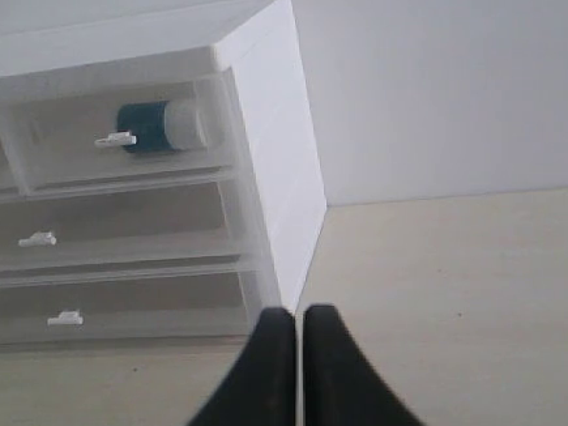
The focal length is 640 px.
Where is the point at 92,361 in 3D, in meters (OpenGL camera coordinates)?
(-0.156, -0.120, -0.539)

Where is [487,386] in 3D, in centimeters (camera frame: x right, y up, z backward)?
(13.3, -11.2, -42.5)

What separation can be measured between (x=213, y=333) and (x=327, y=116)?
0.27 metres

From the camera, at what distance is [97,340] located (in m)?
0.55

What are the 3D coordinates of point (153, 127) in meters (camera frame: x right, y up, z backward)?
(-0.092, 0.061, -0.455)

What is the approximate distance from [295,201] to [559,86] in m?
0.28

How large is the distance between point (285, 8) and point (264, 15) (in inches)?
3.30

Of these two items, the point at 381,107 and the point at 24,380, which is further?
the point at 381,107

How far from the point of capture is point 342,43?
2.085 feet

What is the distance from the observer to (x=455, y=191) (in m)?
0.69

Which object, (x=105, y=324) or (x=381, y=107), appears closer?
(x=105, y=324)

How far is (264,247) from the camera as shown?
19.11 inches

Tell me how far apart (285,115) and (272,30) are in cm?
7.4

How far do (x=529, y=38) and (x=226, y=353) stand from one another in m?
0.40

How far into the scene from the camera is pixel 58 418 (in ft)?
1.58

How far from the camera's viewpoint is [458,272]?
0.56 metres

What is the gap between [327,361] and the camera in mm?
95

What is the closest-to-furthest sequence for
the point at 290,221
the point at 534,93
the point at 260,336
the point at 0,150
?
the point at 260,336
the point at 0,150
the point at 290,221
the point at 534,93

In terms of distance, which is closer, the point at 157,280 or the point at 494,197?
the point at 157,280

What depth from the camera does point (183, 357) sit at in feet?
1.71

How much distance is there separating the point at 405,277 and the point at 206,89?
0.25 metres

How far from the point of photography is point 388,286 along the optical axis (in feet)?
1.82

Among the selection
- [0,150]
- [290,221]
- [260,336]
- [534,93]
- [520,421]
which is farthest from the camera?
[534,93]
